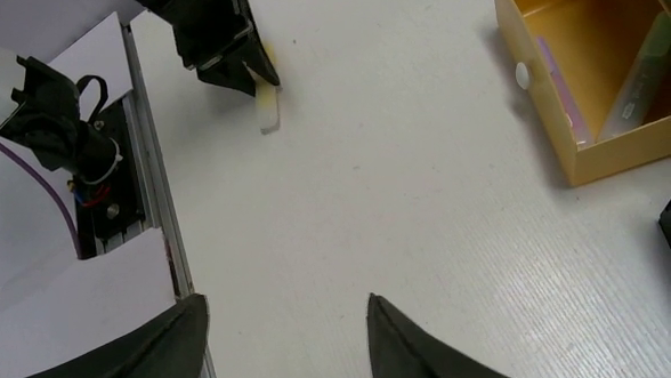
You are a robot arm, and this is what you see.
- the drawer box @ (593, 19) horizontal offset from tool tip: right by 25.1 cm
